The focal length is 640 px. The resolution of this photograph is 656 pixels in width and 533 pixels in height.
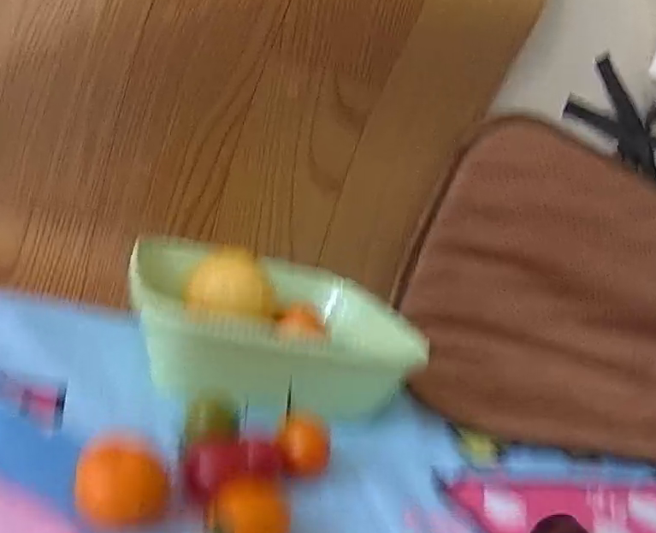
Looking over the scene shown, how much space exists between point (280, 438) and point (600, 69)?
42.4 cm

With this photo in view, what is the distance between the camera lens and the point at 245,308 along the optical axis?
0.401 metres

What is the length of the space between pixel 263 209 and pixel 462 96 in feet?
0.570

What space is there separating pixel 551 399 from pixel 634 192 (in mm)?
209

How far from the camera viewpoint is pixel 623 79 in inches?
20.20

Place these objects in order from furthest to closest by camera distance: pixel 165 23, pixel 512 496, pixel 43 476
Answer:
pixel 165 23 → pixel 512 496 → pixel 43 476

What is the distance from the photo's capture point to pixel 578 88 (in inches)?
20.02

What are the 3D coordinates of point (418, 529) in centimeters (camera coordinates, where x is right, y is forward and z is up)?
(4.1, 27.1, -11.9)

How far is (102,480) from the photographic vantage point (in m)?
0.208

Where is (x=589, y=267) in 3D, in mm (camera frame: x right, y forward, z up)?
(234, 543, 6)

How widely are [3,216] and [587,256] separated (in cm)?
48.1

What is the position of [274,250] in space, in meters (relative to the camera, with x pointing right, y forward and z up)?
(-0.041, 0.496, 0.013)

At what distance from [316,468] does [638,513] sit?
22.1 centimetres

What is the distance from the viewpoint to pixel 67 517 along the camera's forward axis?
0.212 m

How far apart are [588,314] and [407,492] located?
339 mm

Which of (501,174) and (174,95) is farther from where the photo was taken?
(501,174)

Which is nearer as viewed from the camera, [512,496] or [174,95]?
[512,496]

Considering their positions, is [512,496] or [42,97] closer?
[512,496]

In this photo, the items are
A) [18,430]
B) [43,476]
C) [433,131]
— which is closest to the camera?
[43,476]

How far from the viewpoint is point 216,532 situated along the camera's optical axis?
0.699 feet

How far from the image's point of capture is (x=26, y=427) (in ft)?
0.842

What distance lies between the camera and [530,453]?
1.274 ft

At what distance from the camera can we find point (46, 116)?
16.23 inches
